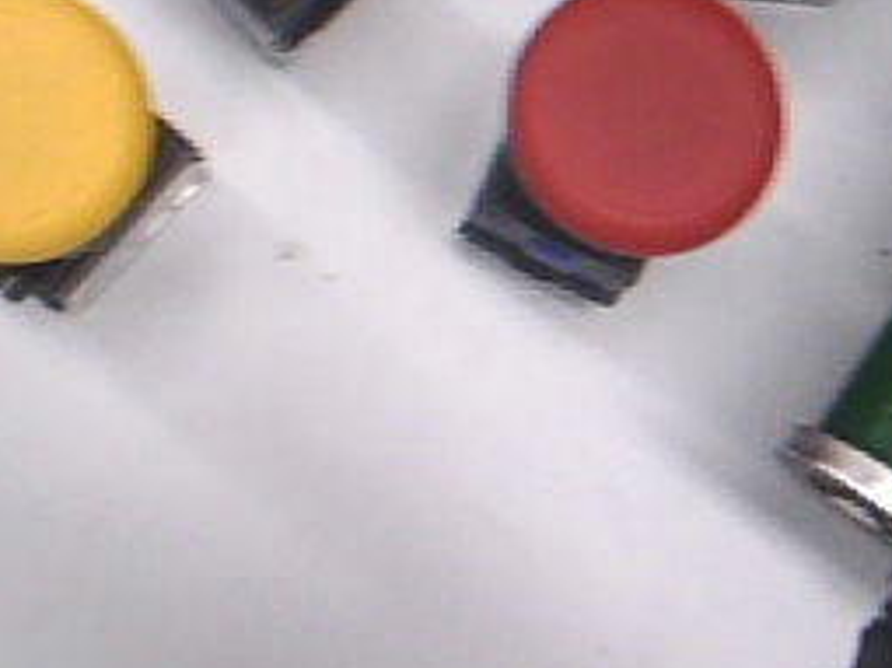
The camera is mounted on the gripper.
**Question:** Work out how far the red button at 645,92 is from the camera's viewpoint.
**Answer:** 23.2cm.

**Question:** Measured side to side, is the red button at 645,92 larger than 8.9cm?
**Answer:** No.

